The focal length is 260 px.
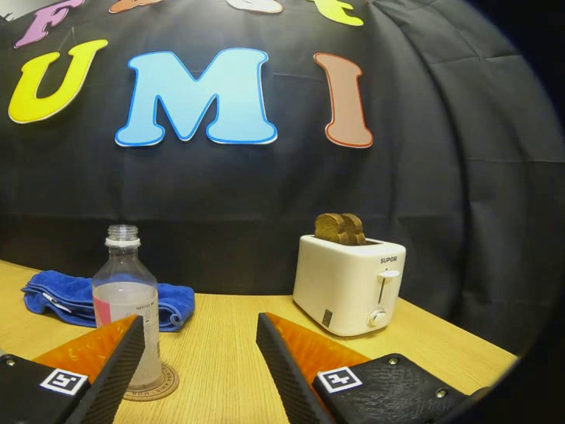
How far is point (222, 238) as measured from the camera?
50.5 centimetres

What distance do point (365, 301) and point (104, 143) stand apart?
62.6cm

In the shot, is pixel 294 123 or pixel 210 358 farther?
pixel 294 123

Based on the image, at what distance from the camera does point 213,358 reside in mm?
263

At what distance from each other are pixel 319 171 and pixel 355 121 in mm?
184

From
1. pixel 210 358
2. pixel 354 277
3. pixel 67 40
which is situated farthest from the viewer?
pixel 67 40

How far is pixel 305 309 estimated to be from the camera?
43.0 centimetres

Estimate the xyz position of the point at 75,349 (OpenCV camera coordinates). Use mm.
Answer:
(-83, 72, 66)

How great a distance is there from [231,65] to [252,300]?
60.7 cm

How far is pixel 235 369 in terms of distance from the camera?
0.247 metres

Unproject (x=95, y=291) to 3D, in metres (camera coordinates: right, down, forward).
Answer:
(-0.145, 0.076, 0.152)

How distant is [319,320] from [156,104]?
23.37 inches

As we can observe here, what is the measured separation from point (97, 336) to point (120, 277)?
0.087m

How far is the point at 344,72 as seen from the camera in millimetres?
574

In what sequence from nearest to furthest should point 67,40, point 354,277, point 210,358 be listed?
point 210,358 < point 354,277 < point 67,40

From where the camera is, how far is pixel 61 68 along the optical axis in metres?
0.401

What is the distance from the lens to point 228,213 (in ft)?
1.660

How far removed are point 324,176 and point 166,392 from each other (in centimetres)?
51.6

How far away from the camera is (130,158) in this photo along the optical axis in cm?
46.2

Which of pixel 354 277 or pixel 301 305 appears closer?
pixel 354 277

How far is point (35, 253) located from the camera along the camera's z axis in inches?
16.11

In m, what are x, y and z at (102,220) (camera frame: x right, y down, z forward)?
(-0.394, 0.022, 0.453)

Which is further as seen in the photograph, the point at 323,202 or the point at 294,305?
the point at 323,202
